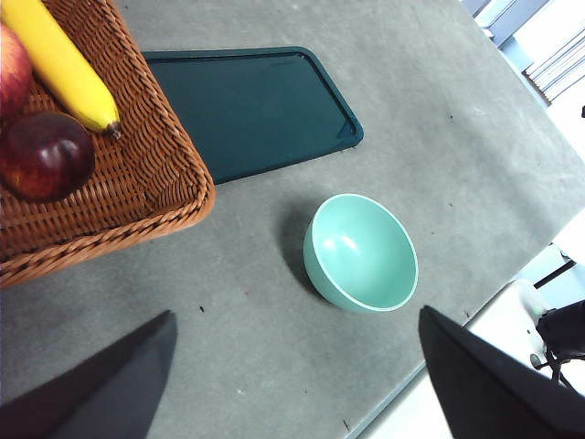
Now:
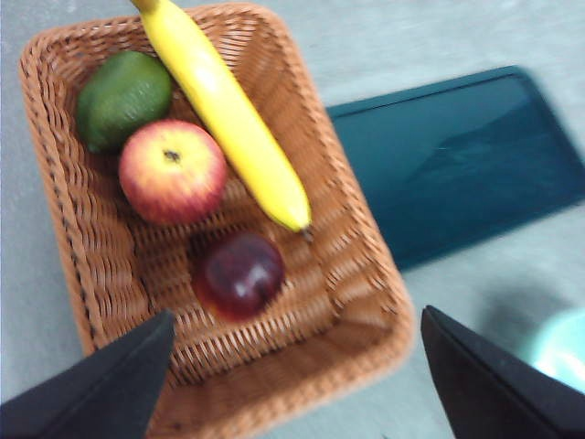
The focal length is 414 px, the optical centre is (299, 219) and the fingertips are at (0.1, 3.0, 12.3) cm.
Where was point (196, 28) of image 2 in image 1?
out of view
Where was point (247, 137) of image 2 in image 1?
[53, 46]
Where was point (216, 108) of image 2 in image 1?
[22, 19]
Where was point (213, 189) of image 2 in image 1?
[15, 72]
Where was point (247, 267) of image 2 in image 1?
[52, 133]
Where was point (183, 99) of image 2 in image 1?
out of view
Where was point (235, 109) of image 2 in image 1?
[40, 20]
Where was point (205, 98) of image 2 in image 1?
[10, 8]
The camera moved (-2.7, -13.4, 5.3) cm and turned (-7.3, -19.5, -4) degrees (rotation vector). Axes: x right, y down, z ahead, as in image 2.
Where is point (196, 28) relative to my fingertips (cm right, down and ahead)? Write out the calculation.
In image 1: out of view, so can't triangulate
Estimated depth: about 29.8 cm
Right of the camera = (x - centre x) * depth / focal length = (196 - 299) * 29.8 / 414 = -7.4 cm
Down from the camera = (y - centre y) * depth / focal length = (28 - 219) * 29.8 / 414 = -13.7 cm
From the fingertips = (right, down, depth) - fingertips = (-7.4, -13.7, 29.8) - (0.1, 3.0, 12.3) = (-7.5, -16.7, 17.5) cm
Between the fingers? no
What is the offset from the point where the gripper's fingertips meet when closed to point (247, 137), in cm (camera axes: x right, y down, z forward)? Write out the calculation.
In image 1: (53, 46)
Lens distortion: small
Without the rotation = (53, 46) rotated by (7.3, 19.5, 4) degrees = (221, -5)
Disparity in y = -5 - 137 = -142 px
Pixels from centre = -5 - 219 = -224 px
Depth = (focal length * move down - pixels from centre * move ahead) / disparity = (414 * (-13.4) - (-224) * 5.3) / (-142) = (-5547.6 - (-1187.2)) / (-142) = -4360.4 / (-142) = 30.7 cm
Right of the camera = (x - centre x) * depth / focal length = (247 - 299) * 30.7 / 414 = -3.9 cm
Down from the camera = (y - centre y) * depth / focal length = (137 - 219) * 30.7 / 414 = -6.1 cm
From the fingertips = (right, down, depth) - fingertips = (-3.9, -6.1, 30.7) - (0.1, 3.0, 12.3) = (-4.0, -9.1, 18.4) cm
Between the fingers? no
